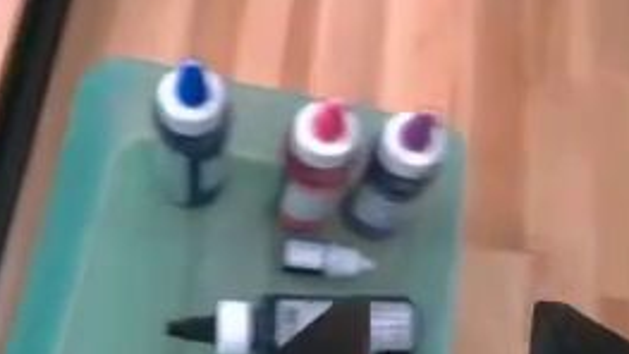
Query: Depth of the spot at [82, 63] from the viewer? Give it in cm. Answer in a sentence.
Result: In this image, the depth of the spot at [82, 63] is roughly 46.6 cm.
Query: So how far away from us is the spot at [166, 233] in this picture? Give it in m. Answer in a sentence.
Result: From the viewpoint of this photo, the spot at [166, 233] is 0.428 m away.
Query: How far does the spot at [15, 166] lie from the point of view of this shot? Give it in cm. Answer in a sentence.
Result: The z-distance from the camera to the spot at [15, 166] is 43.0 cm.
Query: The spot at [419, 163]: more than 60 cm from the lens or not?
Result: no
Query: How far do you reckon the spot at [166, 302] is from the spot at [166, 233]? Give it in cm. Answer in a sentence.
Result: The segment joining the spot at [166, 302] and the spot at [166, 233] has a length of 3.9 cm.
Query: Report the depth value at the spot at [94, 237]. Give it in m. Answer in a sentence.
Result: The camera is separated from the spot at [94, 237] by 0.423 m.
